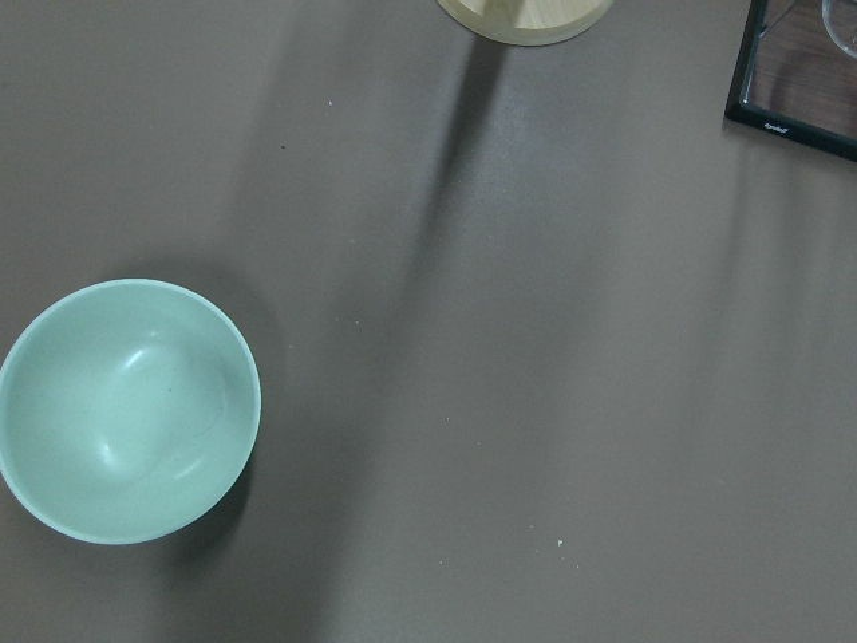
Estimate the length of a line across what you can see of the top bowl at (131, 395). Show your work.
Actual size ≈ 13.5 cm
Edges: (130, 280), (130, 541)
Size in pixels = 541 − 280 = 261 px
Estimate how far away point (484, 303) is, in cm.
40.0
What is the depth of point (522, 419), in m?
0.39
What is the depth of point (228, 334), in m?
0.34
